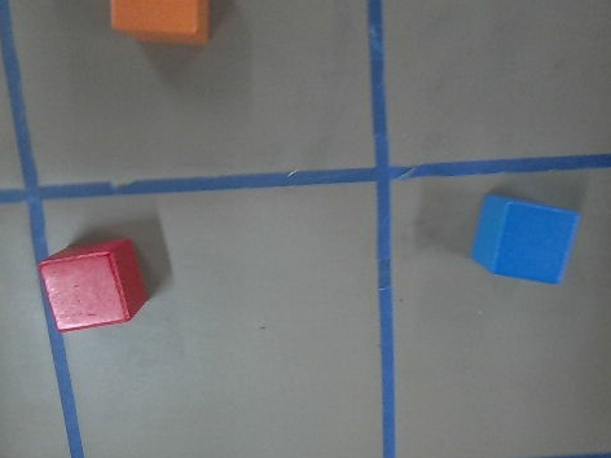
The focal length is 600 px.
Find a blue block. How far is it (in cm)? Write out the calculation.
Location: (523, 239)
Edge pixels: (476, 230), (570, 249)
Span in the image = √((570 - 476)² + (249 - 230)²) = 96 px
True span ≈ 6.6 cm
Depth = focal length · true span / span in the image = 600 · 6.6 / 96 = 41.2 cm
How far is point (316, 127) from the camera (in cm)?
42.1
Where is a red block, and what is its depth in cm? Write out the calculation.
Location: (92, 282)
Edge pixels: (48, 296), (139, 273)
Span in the image = √((139 - 48)² + (296 - 273)²) = 94 px
True span ≈ 6.3 cm
Depth = focal length · true span / span in the image = 600 · 6.3 / 94 = 40.2 cm
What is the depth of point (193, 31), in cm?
35.9
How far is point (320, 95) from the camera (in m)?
0.415
